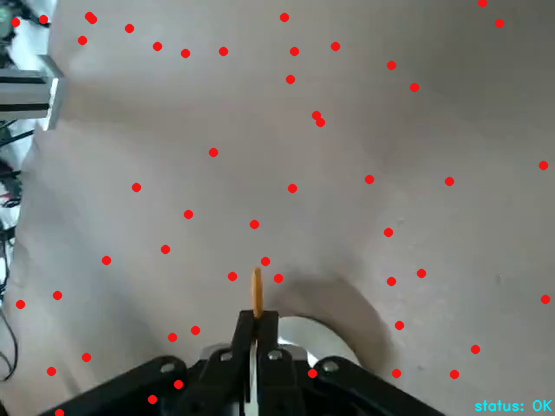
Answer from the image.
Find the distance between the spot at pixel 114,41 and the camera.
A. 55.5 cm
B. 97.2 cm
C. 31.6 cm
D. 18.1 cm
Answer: C
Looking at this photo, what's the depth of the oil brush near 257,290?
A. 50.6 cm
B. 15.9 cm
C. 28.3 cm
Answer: B
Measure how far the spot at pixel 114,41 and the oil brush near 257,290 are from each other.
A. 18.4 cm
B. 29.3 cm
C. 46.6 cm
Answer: B
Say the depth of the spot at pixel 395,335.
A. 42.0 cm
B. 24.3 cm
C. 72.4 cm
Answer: B
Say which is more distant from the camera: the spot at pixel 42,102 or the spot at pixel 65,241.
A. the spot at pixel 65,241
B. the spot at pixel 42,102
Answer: A
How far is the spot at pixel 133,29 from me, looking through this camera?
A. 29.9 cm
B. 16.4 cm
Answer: A
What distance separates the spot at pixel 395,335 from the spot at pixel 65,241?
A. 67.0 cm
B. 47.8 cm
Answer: B
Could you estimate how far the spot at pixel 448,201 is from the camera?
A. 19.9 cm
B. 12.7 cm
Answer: A
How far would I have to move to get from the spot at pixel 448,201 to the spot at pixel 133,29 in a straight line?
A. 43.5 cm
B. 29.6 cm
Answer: B
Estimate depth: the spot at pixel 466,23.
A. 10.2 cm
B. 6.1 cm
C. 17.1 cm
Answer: C
